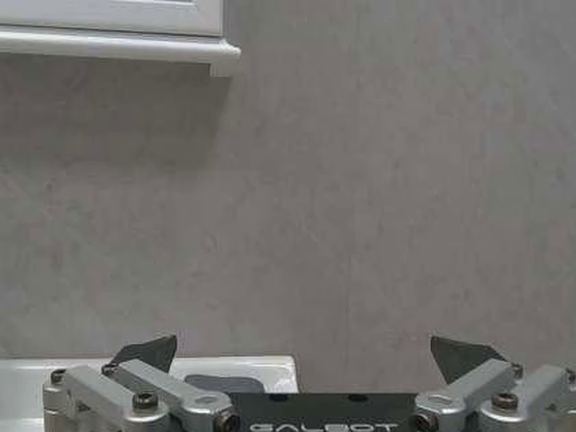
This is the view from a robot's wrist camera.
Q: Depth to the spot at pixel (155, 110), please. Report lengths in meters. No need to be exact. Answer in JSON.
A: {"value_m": 0.67}
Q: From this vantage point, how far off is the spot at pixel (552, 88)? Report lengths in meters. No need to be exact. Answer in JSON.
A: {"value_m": 0.75}
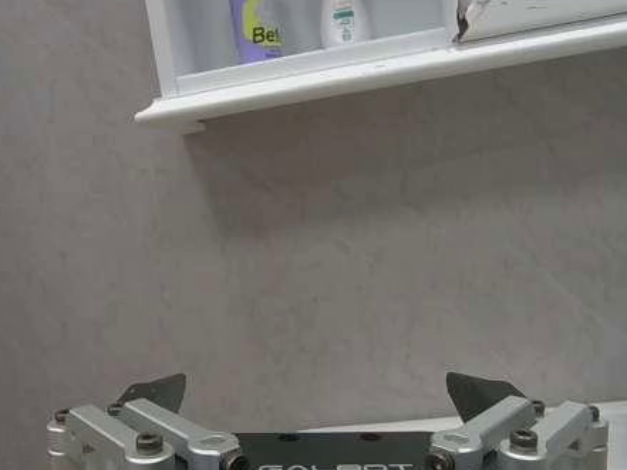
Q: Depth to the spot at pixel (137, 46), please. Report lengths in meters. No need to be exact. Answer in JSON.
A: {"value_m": 0.63}
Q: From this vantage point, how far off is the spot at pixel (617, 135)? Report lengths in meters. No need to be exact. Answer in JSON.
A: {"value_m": 0.59}
